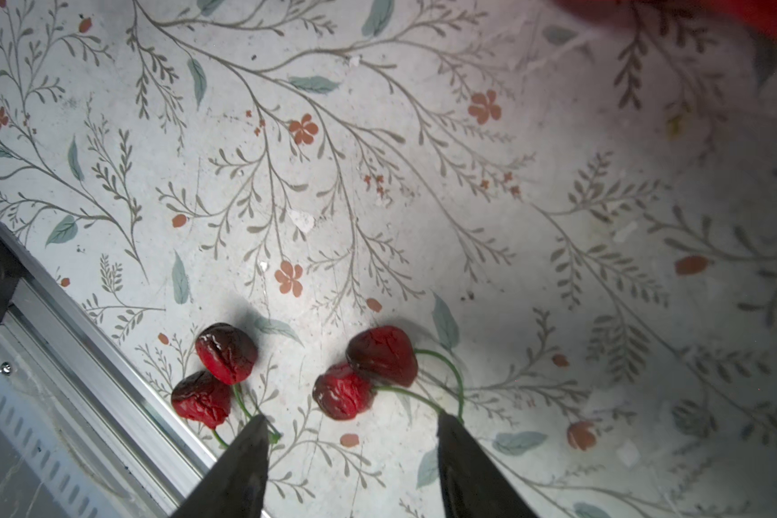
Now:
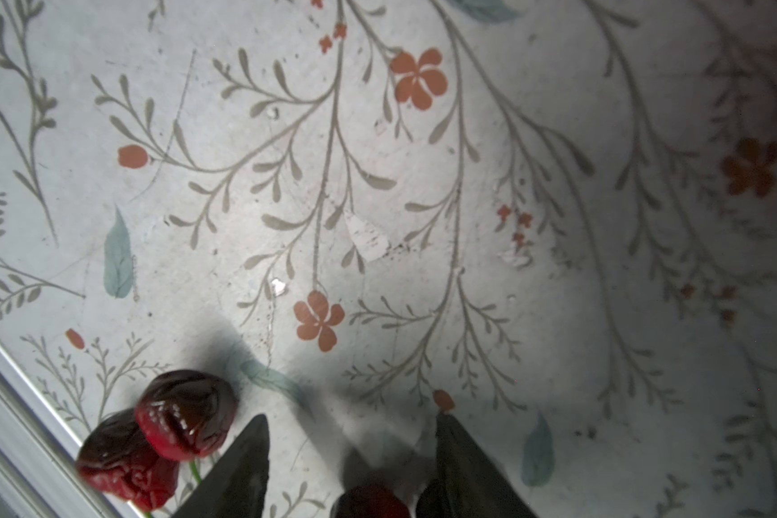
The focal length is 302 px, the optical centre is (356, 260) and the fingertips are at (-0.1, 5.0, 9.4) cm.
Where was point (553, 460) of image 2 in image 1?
[455, 324]
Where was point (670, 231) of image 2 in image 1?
[459, 155]
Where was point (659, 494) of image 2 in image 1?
[534, 325]
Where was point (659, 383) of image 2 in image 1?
[496, 246]
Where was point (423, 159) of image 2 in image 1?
[318, 168]
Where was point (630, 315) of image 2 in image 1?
[459, 210]
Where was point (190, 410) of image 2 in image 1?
[223, 338]
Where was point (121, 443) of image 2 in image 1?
[193, 383]
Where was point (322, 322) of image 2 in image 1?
[292, 278]
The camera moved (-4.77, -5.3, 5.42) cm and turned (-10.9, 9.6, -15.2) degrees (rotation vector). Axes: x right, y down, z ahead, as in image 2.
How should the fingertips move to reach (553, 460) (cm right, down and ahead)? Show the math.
Match in image 1: (455, 324)
Lens distortion: small
Without the rotation = (455, 324) rotated by (10.9, -9.6, 15.2) degrees = (389, 281)
Shift in y = 281 - 460 = -179 px
Pixels from centre = 281 - 260 = 21 px
Depth = (focal length * move down - pixels from centre * move ahead) / shift = (302 * (-5.3) - 21 * 5.42) / (-179) = (-1600.6 - 113.82) / (-179) = -1714.42 / (-179) = 9.6 cm
Right of the camera ~ 6.3 cm
Down from the camera ~ 6.0 cm
From the fingertips = (right, down, depth) - fingertips = (6.3, 6.0, 9.6) - (-0.1, 5.0, 9.4) = (6.4, 1.0, 0.2) cm
Between the fingers? no
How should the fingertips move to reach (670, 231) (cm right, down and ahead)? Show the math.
Match in image 1: (459, 155)
Lens distortion: small
Without the rotation = (459, 155) rotated by (10.9, -9.6, 15.2) degrees = (443, 119)
Shift in x = 443 - 670 = -227 px
Pixels from centre = 443 - 356 = 87 px
Depth = (focal length * move right - pixels from centre * move ahead) / shift = (302 * (-4.77) - 87 * 5.42) / (-227) = (-1440.54 - 471.54) / (-227) = -1912.08 / (-227) = 8.4 cm
Right of the camera = (x - centre x) * depth / focal length = (670 - 356) * 8.4 / 302 = 8.7 cm
Down from the camera = (y - centre y) * depth / focal length = (231 - 260) * 8.4 / 302 = -0.8 cm
From the fingertips = (right, down, depth) - fingertips = (8.7, -0.8, 8.4) - (-0.1, 5.0, 9.4) = (8.8, -5.8, -1.0) cm
Between the fingers? no
